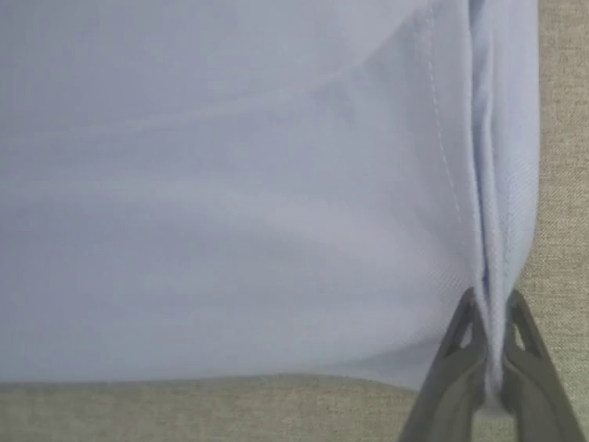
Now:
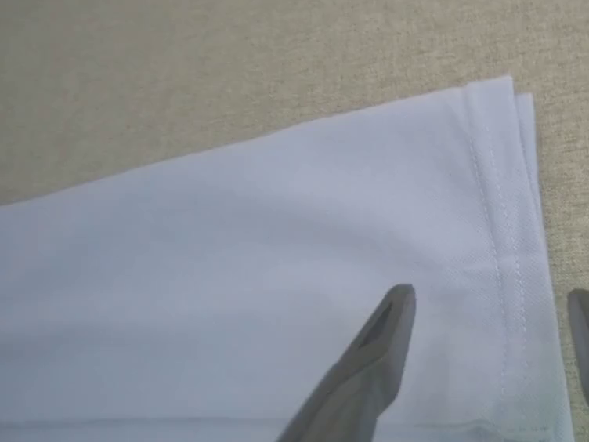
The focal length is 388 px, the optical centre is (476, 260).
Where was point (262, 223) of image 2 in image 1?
[237, 269]
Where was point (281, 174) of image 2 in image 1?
[263, 212]
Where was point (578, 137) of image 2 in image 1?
out of view
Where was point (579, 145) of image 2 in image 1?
out of view
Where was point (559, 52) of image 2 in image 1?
out of view
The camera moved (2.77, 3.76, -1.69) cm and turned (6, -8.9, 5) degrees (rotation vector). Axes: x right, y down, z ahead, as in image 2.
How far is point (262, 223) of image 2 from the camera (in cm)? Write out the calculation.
In image 1: (237, 269)
Lens distortion: small
With the camera's turn undone = (237, 269) rotated by (-6, 8.9, -5) degrees = (315, 325)
Disparity in y = 325 - 223 = 102 px
Pixels from centre = 325 - 260 = 65 px
Depth = (focal length × move down - pixels from centre × move ahead) / disparity = (388 × 3.76 - 65 × (-1.69)) / 102 = (1458.88 - (-109.85)) / 102 = 1568.73 / 102 = 15.4 cm
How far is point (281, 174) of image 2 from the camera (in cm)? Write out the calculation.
In image 1: (263, 212)
Lens distortion: small
With the camera's turn undone = (263, 212) rotated by (-6, 8.9, -5) degrees = (335, 270)
Disparity in y = 270 - 174 = 96 px
Pixels from centre = 270 - 260 = 10 px
Depth = (focal length × move down - pixels from centre × move ahead) / disparity = (388 × 3.76 - 10 × (-1.69)) / 96 = (1458.88 - (-16.9)) / 96 = 1475.78 / 96 = 15.4 cm
